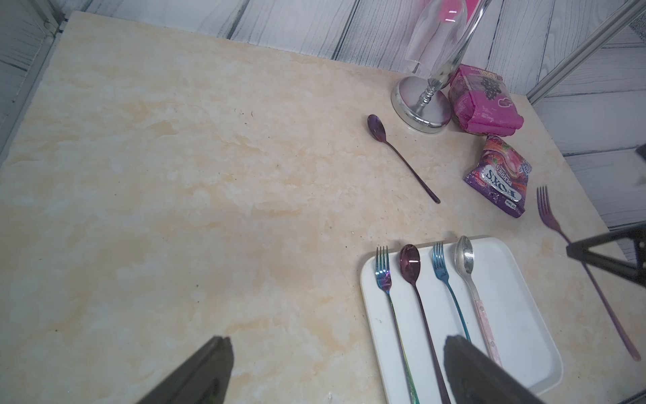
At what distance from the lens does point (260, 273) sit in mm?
280

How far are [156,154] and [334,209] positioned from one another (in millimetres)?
252

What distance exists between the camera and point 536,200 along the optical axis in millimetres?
502

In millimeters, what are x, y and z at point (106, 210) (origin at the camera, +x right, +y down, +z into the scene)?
(-253, 2, 258)

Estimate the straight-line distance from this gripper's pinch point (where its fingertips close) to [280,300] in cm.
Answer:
19.5

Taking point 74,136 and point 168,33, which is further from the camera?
point 168,33

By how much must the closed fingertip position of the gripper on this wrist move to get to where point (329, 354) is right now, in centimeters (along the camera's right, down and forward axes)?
(0.2, 11.1, 17.2)

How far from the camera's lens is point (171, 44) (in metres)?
0.38

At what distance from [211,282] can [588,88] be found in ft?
3.21

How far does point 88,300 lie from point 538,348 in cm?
58.8

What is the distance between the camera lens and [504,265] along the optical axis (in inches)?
15.75

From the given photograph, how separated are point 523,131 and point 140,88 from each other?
85.9cm

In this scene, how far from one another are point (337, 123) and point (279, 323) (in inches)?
12.77

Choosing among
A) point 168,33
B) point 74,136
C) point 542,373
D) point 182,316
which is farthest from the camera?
point 168,33

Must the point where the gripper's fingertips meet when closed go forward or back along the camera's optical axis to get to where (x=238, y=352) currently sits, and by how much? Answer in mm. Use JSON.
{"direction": "forward", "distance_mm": 147}

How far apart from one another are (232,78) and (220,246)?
277 mm

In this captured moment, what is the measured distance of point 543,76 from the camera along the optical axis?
0.68 meters

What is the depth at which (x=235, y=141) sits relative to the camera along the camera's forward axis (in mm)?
342

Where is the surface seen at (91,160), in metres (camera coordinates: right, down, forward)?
(-0.287, -0.055, 0.274)

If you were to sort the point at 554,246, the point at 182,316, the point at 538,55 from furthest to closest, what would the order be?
the point at 538,55 > the point at 554,246 > the point at 182,316

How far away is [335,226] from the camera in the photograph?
0.33 metres

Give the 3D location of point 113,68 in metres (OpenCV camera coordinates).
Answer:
(-0.317, -0.194, 0.334)

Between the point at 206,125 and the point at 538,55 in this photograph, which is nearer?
the point at 206,125

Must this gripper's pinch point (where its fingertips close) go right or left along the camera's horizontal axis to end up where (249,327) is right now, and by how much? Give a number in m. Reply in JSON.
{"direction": "left", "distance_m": 0.087}

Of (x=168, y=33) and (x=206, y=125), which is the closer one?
(x=206, y=125)

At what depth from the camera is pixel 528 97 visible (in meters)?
0.72

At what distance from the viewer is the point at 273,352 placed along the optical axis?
25.2 centimetres
